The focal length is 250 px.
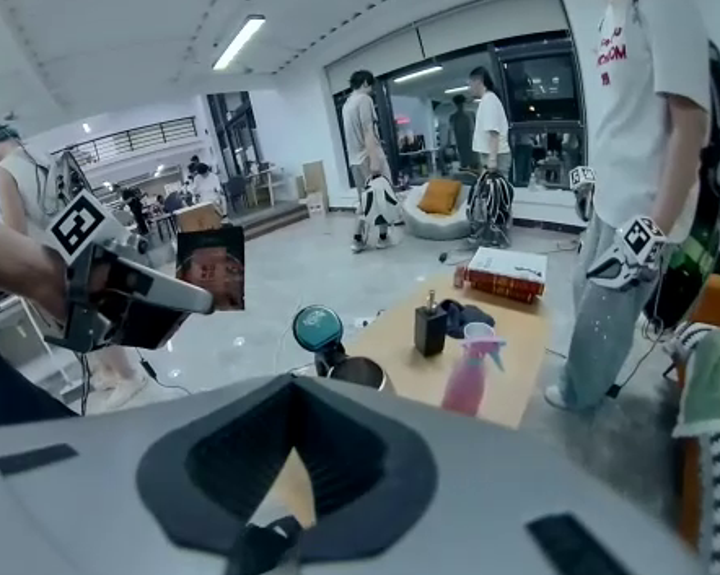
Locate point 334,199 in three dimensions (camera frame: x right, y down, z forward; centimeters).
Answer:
(-38.6, -144.6, 387.3)

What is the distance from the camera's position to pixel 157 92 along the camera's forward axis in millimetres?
1931

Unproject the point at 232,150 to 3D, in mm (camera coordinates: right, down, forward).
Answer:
(-2494, -2756, 4013)

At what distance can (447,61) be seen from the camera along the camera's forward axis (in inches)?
88.36

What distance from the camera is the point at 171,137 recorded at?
11.257 feet

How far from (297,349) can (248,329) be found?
1.400 ft

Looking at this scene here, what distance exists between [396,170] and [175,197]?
11.278ft

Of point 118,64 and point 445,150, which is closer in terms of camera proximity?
point 118,64

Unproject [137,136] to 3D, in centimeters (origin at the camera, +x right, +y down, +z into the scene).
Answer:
(-415.2, -287.1, 292.7)

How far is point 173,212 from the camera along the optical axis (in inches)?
107.84

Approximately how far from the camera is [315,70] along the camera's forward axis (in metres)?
2.743

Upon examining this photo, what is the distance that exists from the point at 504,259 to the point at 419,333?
471mm

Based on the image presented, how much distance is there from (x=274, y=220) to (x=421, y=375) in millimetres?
3434

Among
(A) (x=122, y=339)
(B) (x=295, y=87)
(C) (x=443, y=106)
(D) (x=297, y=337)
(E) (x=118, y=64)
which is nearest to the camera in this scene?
(A) (x=122, y=339)

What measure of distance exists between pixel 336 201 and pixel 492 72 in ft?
9.188

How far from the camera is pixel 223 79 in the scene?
2456 millimetres

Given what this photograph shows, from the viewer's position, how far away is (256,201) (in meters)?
4.043

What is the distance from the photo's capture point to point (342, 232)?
3029 millimetres

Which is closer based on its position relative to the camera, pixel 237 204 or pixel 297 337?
pixel 297 337

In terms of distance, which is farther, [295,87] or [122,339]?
[295,87]

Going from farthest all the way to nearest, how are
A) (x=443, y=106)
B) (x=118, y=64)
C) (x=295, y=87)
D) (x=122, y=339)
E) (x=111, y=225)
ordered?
(x=295, y=87), (x=443, y=106), (x=118, y=64), (x=122, y=339), (x=111, y=225)

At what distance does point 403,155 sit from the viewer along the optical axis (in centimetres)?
331.5

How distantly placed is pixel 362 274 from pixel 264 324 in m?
0.906
